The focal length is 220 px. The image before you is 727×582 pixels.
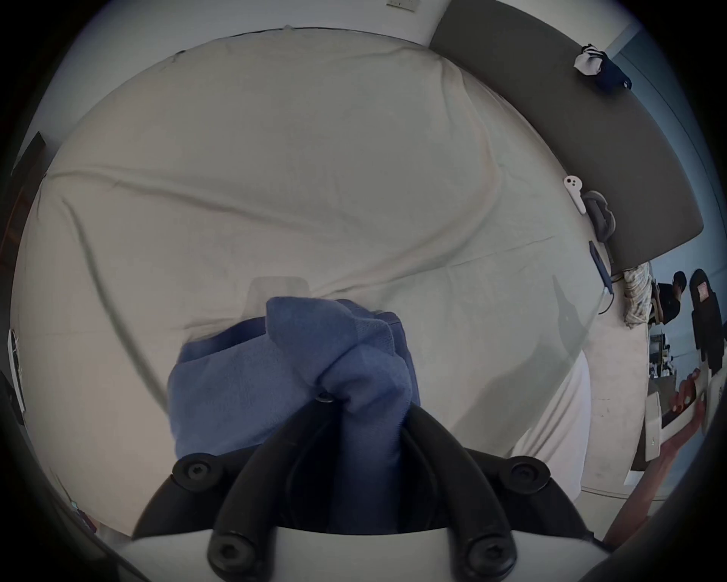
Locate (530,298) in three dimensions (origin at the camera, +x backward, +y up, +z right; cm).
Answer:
(-24.1, -0.9, 23.0)

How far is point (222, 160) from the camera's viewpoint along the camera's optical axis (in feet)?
0.602

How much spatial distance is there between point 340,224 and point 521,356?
0.261 metres

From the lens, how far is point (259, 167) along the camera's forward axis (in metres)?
0.192

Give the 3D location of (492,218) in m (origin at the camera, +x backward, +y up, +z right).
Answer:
(-0.256, 0.103, 0.180)

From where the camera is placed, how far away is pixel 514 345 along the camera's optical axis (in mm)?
214

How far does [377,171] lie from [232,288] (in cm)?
19.7

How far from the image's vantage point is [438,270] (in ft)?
0.674

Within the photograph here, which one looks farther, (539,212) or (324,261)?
(539,212)

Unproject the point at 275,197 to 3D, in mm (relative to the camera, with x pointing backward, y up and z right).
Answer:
(-187, 92, -86)

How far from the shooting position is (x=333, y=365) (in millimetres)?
91

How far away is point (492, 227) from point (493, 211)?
0.106 feet

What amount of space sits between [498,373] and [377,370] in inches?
7.53

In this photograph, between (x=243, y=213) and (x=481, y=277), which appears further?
(x=481, y=277)

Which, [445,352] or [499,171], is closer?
[445,352]

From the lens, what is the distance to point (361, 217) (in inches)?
7.98

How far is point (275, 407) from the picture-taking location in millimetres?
106

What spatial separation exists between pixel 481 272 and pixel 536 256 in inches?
5.99

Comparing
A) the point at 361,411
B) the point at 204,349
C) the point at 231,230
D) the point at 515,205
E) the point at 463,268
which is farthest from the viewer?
the point at 515,205

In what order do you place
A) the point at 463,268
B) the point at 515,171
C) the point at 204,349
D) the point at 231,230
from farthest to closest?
the point at 515,171 > the point at 463,268 > the point at 231,230 > the point at 204,349

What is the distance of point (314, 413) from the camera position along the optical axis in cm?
8.0

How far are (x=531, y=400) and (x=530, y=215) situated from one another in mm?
302

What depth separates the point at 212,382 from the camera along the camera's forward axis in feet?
0.371
